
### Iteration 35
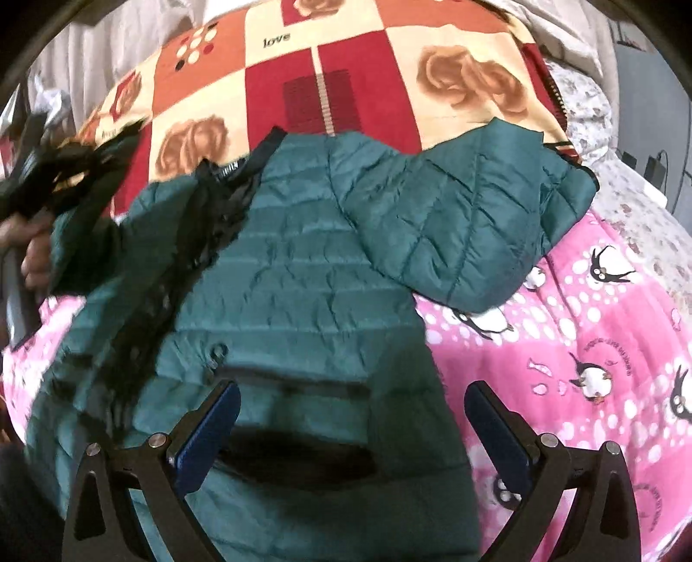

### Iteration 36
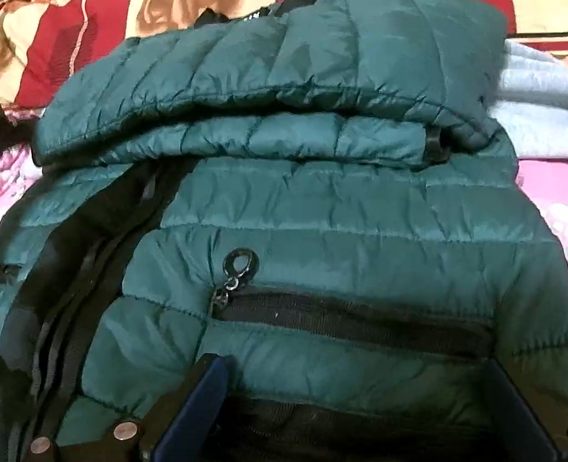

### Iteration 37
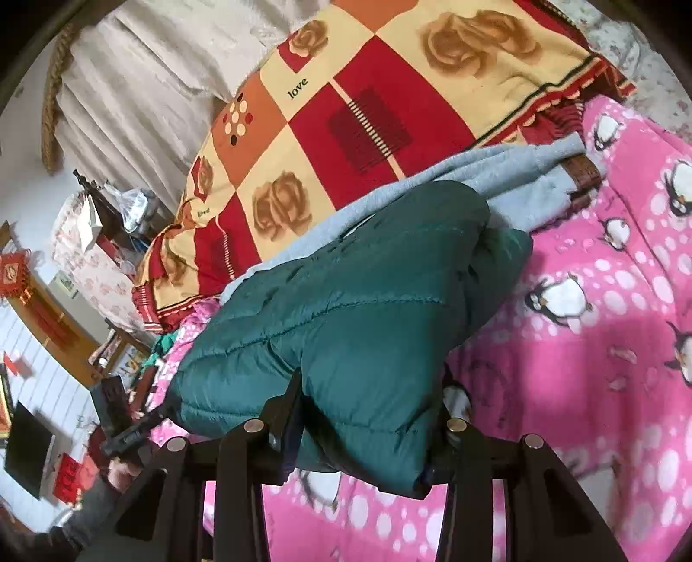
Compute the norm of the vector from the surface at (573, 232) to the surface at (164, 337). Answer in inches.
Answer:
It comes to 40.6 inches.
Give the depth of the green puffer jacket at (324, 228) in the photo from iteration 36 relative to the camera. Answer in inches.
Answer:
It's roughly 5.7 inches from the lens.
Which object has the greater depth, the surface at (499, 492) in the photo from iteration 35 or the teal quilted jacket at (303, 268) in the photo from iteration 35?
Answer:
The teal quilted jacket at (303, 268) in the photo from iteration 35, I'd say.
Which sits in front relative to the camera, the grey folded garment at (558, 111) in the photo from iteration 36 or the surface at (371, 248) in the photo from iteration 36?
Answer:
That would be the surface at (371, 248) in the photo from iteration 36.
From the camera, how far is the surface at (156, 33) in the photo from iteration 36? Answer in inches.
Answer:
I'd estimate 17.2 inches.
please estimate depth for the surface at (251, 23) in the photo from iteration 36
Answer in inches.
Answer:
Roughly 10.4 inches.
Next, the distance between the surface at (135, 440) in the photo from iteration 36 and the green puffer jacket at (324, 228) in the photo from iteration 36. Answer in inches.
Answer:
The distance is about 4.2 inches.
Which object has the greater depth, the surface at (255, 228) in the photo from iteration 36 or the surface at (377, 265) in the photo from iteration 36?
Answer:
That would be the surface at (255, 228) in the photo from iteration 36.
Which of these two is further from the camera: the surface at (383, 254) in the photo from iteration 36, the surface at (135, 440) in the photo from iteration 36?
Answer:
The surface at (383, 254) in the photo from iteration 36 is the more distant one.
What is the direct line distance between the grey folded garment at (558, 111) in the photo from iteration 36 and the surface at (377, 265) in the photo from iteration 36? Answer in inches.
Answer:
Around 10.4 inches, point to point.
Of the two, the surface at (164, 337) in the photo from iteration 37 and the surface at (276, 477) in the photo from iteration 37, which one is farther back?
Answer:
The surface at (164, 337) in the photo from iteration 37 sits farther back.
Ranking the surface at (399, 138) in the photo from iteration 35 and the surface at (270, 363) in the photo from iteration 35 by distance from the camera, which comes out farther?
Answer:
That's the surface at (399, 138) in the photo from iteration 35.
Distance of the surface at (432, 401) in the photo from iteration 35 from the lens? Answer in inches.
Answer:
Close to 5.4 inches.
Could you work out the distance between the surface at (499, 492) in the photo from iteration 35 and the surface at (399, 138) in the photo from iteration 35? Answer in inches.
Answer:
My estimate is 17.1 inches.
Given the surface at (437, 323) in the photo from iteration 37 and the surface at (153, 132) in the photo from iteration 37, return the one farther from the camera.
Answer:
It's the surface at (153, 132) in the photo from iteration 37.
